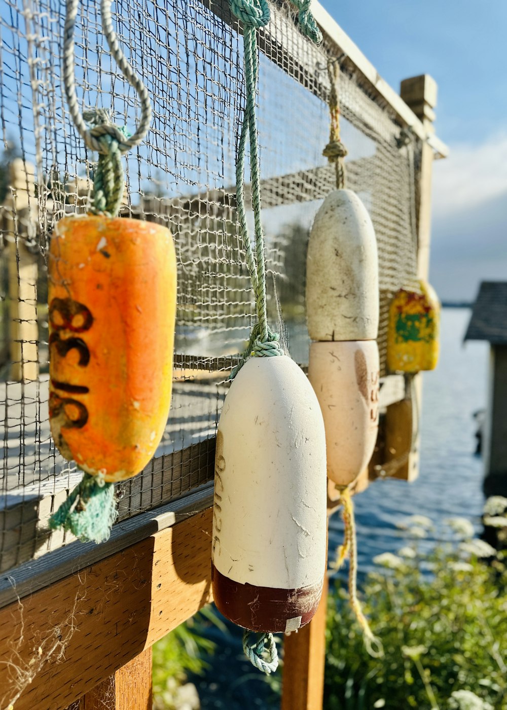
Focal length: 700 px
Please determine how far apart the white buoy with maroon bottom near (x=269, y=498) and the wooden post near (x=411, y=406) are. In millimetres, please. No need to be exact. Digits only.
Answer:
746
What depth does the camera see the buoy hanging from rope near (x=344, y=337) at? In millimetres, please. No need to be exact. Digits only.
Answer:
988
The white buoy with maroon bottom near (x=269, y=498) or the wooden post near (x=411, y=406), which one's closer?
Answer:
white buoy with maroon bottom
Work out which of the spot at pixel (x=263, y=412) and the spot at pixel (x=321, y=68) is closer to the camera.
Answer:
spot at pixel (x=263, y=412)
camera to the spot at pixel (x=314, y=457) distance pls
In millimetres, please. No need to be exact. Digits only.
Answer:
779
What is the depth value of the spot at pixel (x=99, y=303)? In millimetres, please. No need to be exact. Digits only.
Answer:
617
